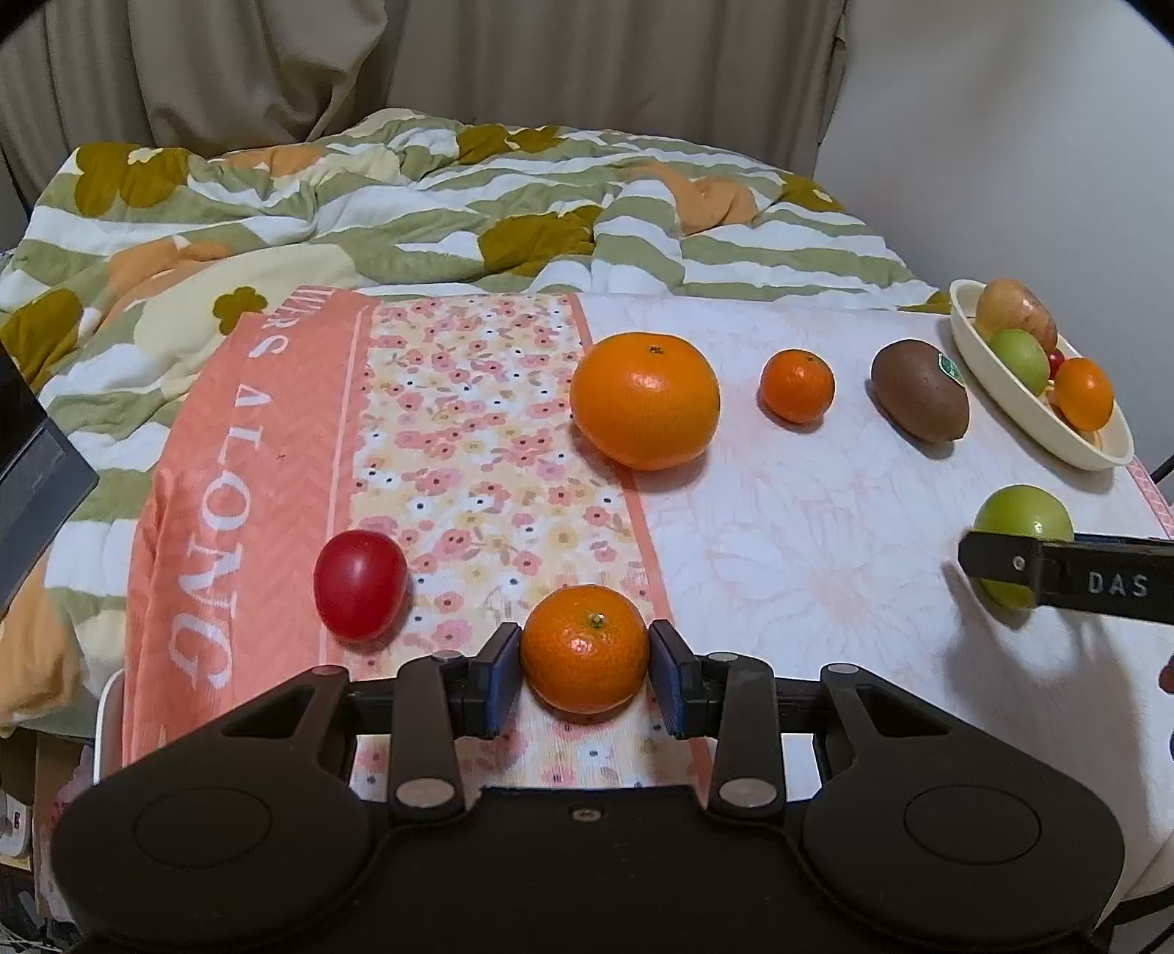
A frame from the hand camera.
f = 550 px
> If the kiwi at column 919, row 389 and the orange at column 646, row 402 traded places, would the orange at column 646, row 402 then be on the right or left of the kiwi in the photo? Format: JSON
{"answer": "right"}
> To make the orange at column 646, row 402 bump the kiwi by a sideways shove, should the shove go rightward or leftward, as the camera sees it? Format: JSON
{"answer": "rightward"}
> If this photo were rotated 180 degrees, which side would the plate at column 1033, row 412 be on, right or left? Format: JSON
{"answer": "left"}
> If someone accidentally deleted half the image and the part of the plate at column 1033, row 412 survived, which half went, right or left? Format: JSON
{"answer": "left"}
